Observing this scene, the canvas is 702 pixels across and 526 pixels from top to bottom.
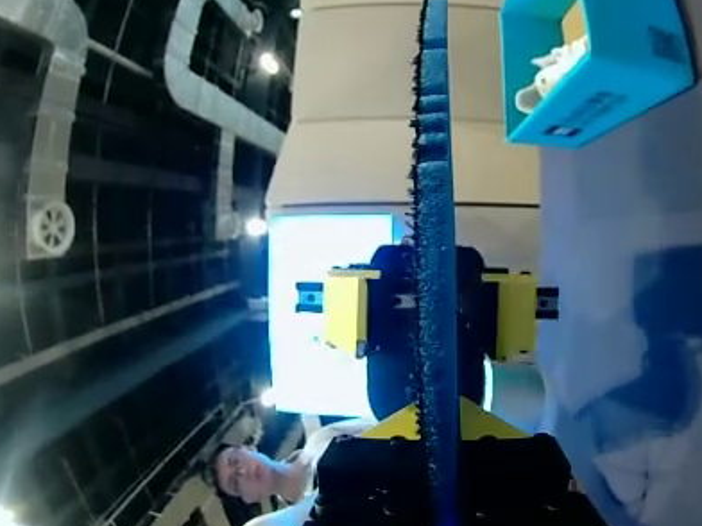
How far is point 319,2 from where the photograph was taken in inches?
81.97

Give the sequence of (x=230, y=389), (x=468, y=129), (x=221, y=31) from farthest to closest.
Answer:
(x=230, y=389) > (x=221, y=31) > (x=468, y=129)

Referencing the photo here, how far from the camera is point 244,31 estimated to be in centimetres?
610.0

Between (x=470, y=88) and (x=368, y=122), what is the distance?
2.183 ft

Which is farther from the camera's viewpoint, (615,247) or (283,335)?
(283,335)

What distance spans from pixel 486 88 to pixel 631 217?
1953mm

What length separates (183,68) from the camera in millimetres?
5210

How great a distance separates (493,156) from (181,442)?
7100 millimetres

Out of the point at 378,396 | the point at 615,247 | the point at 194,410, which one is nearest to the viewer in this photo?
the point at 378,396

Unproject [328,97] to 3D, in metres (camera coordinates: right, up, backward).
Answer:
(-0.184, 1.044, -2.255)

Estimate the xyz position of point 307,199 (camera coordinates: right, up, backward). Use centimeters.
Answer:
(-24.3, 33.7, -201.1)

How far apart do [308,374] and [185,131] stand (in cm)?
546.8

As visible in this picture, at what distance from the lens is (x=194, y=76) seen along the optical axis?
5462mm

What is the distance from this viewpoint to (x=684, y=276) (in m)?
0.29

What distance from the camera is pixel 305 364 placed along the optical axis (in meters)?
1.92

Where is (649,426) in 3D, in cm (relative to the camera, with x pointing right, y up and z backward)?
(37.0, -22.2, -34.1)

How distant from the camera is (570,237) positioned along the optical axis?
0.64 metres

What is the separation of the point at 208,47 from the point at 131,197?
9.322 ft

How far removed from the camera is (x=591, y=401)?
1.708ft

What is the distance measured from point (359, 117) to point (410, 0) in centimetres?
85.9

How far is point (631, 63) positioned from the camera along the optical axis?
259 millimetres

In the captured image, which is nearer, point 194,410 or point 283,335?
point 283,335

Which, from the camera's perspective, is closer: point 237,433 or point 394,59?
point 394,59
